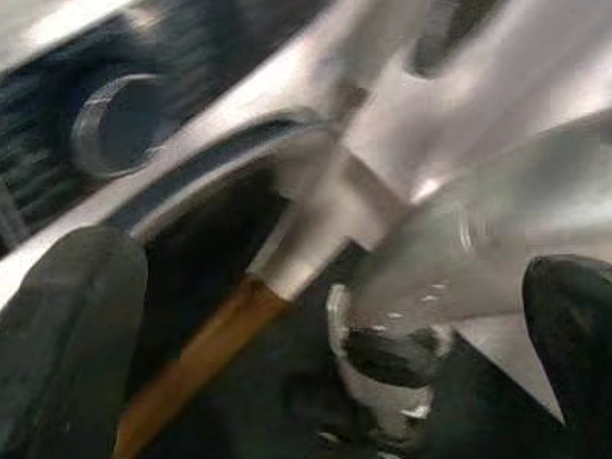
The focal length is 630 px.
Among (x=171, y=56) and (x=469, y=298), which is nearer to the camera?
(x=171, y=56)

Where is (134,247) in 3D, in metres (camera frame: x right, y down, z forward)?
(-0.026, 0.003, 0.096)

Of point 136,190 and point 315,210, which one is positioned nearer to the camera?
point 136,190

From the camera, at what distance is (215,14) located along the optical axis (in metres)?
0.325

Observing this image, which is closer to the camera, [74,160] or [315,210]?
[74,160]

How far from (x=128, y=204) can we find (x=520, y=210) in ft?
0.714

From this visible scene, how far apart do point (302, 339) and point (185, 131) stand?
654 millimetres

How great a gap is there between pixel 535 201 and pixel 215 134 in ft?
0.671

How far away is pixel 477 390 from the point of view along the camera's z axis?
100.6cm

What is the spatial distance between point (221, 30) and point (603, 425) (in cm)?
30.5

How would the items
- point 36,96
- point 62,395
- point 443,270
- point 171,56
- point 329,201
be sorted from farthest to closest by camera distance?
point 329,201 > point 443,270 > point 171,56 > point 36,96 > point 62,395

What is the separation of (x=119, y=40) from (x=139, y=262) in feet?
0.638

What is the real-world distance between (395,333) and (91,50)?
350mm

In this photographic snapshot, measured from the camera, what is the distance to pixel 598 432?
84mm

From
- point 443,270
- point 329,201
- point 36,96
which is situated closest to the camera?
point 36,96

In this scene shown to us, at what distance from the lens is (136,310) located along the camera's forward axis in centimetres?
9.6

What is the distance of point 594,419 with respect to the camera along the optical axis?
85 mm

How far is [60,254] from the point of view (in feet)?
0.269

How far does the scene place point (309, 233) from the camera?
36.09 inches

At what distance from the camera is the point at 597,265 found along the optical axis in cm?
9.4

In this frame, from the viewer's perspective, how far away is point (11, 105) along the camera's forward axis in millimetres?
219

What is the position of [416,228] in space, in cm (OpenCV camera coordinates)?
(7.6, -0.1, 43.6)

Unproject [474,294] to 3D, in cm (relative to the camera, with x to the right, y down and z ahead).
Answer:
(10.7, 4.1, 41.0)
